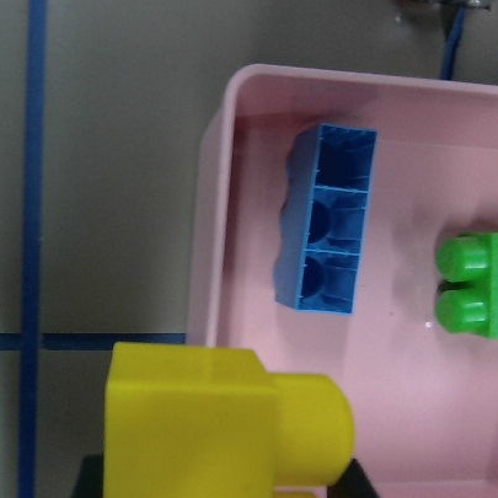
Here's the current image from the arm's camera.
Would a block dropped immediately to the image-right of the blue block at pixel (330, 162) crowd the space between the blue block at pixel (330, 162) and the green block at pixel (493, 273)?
Yes.

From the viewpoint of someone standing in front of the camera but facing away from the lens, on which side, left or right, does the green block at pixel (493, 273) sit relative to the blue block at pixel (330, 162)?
Right.

